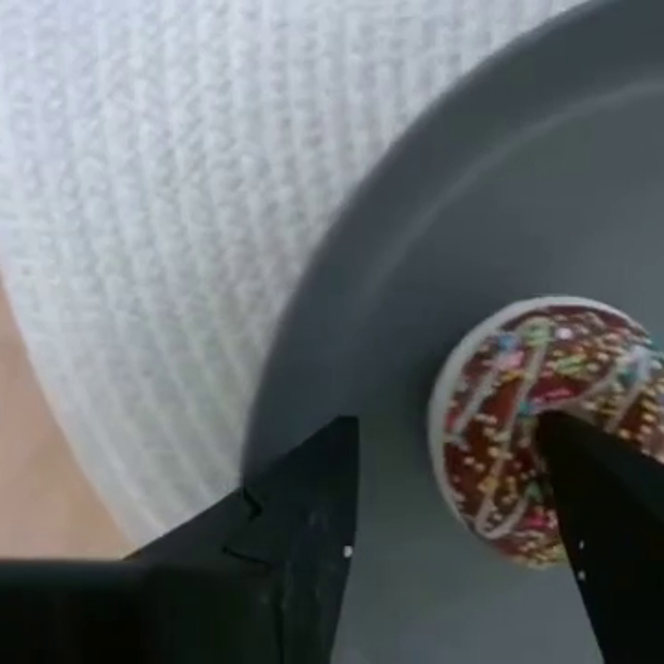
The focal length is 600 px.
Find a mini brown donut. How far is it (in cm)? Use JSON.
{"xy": [557, 356], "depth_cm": 9.8}
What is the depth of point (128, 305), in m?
0.11
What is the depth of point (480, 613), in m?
0.13
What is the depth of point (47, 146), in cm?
10.4
